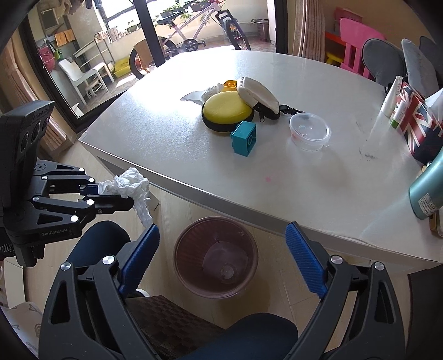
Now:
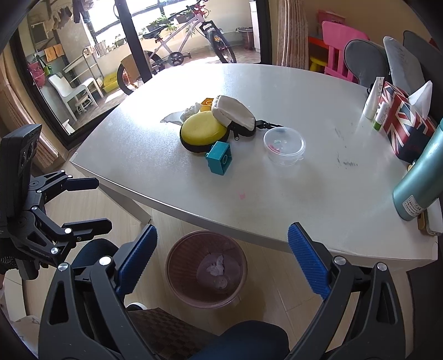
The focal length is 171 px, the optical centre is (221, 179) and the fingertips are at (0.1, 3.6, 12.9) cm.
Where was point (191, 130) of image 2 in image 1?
[215, 108]
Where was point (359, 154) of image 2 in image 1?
[379, 148]
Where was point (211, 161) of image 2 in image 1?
[236, 140]
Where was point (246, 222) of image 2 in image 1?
[270, 206]
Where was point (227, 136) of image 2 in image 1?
[252, 117]
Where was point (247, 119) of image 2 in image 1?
[272, 102]
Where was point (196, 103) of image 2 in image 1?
[218, 83]
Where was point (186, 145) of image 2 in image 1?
[208, 124]
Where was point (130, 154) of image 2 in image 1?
[145, 132]
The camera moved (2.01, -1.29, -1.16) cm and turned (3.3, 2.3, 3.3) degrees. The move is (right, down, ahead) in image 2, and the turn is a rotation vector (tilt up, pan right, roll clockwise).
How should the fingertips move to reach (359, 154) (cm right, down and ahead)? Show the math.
In image 1: (379, 148)
Lens distortion: too large to triangulate
Depth by eye: about 21.6 cm
Right of the camera: about 23.4 cm
Down from the camera: about -4.3 cm
Offset = (right, down, depth) - fingertips = (23.4, -4.3, 21.6) - (0.1, 3.6, 12.9) = (23.3, -7.9, 8.7) cm
Between the fingers? no
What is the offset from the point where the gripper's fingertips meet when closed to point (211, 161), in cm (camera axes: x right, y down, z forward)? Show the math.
In image 1: (236, 140)
Lens distortion: small
Without the rotation = (236, 140) rotated by (-3.3, -2.3, -3.3) degrees = (227, 150)
Parallax in x = 227 - 211 = 16 px
Pixels from centre = 227 - 221 = 6 px
Depth = (focal length * move right - pixels from centre * move ahead) / parallax = (171 * 2.01 - 6 * (-1.16)) / 16 = (343.71 - (-6.96)) / 16 = 350.67 / 16 = 21.9 cm
Right of the camera = (x - centre x) * depth / focal length = (211 - 221) * 21.9 / 171 = -1.3 cm
Down from the camera = (y - centre y) * depth / focal length = (161 - 179) * 21.9 / 171 = -2.3 cm
Offset = (right, down, depth) - fingertips = (-1.3, -2.3, 21.9) - (0.1, 3.6, 12.9) = (-1.4, -5.9, 9.0) cm
Between the fingers? no
